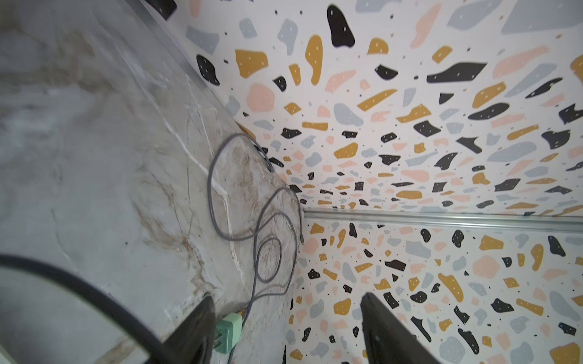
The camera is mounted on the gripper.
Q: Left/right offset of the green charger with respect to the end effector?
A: left by 9.4 cm
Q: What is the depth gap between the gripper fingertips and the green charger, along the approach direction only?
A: 13.9 cm
